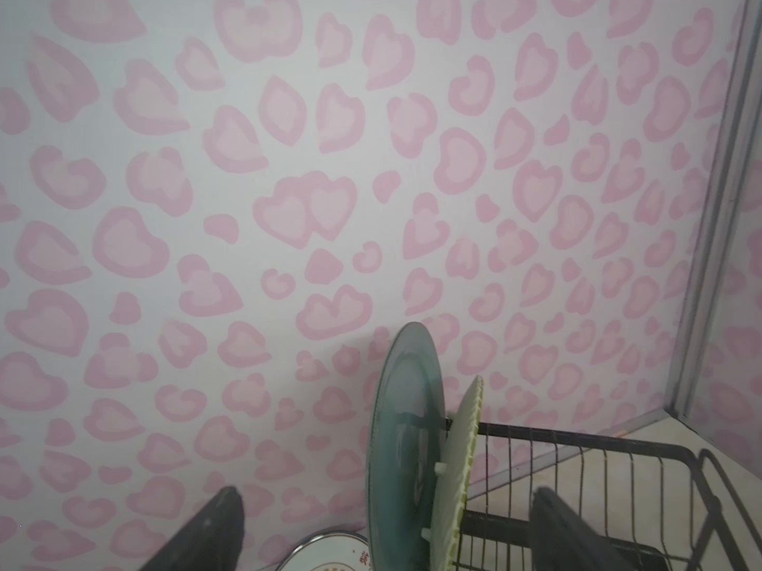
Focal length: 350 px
How much up-down offset separates the yellow woven-look plate located at x=445, y=532 from the TCP's approach line in the tool frame in inches? Format: JSON Positive means down. Answer: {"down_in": 6.2}
Which way is the teal-grey plate located at x=407, y=421 from the gripper, left or right? Format: JSON Answer: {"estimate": "right"}
Is the yellow woven-look plate located at x=445, y=532 left or right of the gripper, and by how much in inches? Format: JSON Count right as positive. Answer: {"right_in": 1.9}
How far ahead of the fingertips, along the approach axis, is the teal-grey plate located at x=407, y=421 in inches? Format: JSON Answer: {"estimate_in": 7.5}
Please tell me the depth of the yellow woven-look plate located at x=445, y=532 as seen from the camera. (in inches) Format: JSON Answer: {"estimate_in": 9.8}
